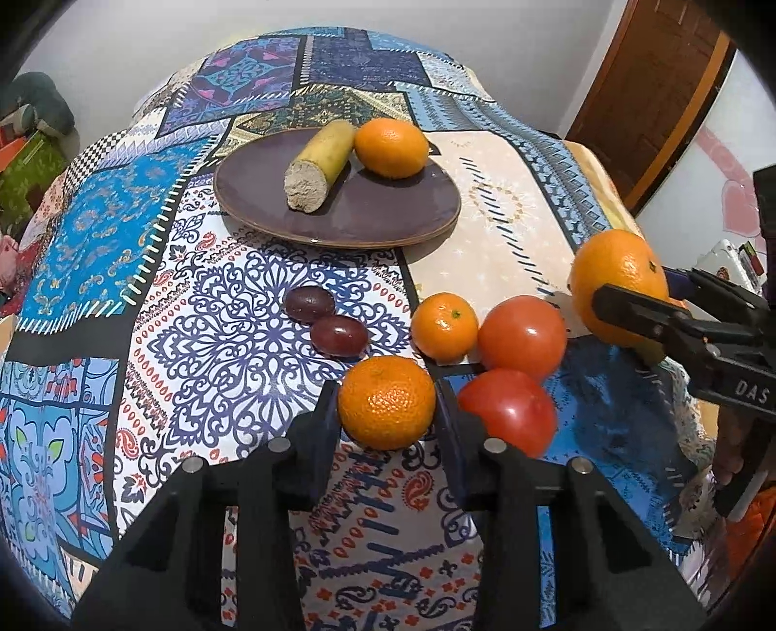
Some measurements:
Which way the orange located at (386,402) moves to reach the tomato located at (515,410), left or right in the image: right.
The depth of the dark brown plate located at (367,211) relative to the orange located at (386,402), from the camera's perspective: farther.
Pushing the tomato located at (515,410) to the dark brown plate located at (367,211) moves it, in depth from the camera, farther
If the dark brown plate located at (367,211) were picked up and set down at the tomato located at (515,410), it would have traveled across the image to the right.
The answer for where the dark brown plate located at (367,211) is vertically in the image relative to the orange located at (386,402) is up.
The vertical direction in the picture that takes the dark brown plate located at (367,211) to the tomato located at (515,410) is down.
